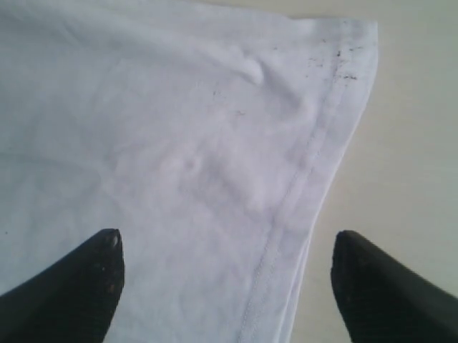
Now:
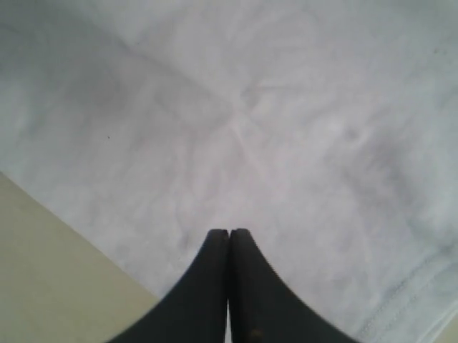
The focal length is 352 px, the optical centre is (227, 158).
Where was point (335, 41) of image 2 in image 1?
[154, 104]
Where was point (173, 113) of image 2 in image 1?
[55, 192]
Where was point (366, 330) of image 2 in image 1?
[248, 309]
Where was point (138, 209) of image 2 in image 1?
hidden
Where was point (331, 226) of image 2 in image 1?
[199, 236]
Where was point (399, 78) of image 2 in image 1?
[203, 117]
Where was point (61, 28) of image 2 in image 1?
out of view
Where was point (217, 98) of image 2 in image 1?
[85, 169]
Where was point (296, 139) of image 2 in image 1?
[153, 180]
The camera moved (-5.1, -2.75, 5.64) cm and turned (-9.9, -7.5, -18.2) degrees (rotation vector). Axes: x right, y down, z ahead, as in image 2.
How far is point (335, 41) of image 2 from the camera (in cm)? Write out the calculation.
Same point in image 1: (154, 104)
Lens distortion: small
With the camera's turn undone = (154, 104) rotated by (9.9, 7.5, 18.2) degrees = (229, 28)
Disparity in x = 229 - 335 = -106 px
Pixels from centre = 229 - 227 = 2 px
Depth = (focal length * move right - pixels from centre * move ahead) / disparity = (352 * (-5.1) - 2 * 5.64) / (-106) = (-1795.2 - 11.28) / (-106) = -1806.48 / (-106) = 17.0 cm
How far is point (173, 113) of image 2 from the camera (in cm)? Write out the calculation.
Same point in image 1: (55, 192)
Lens distortion: small
With the camera's turn undone = (55, 192) rotated by (9.9, 7.5, 18.2) degrees = (114, 86)
Disparity in x = 114 - 173 = -59 px
Pixels from centre = 114 - 227 = -113 px
Depth = (focal length * move right - pixels from centre * move ahead) / disparity = (352 * (-5.1) - (-113) * 5.64) / (-59) = (-1795.2 - (-637.32)) / (-59) = -1157.88 / (-59) = 19.6 cm
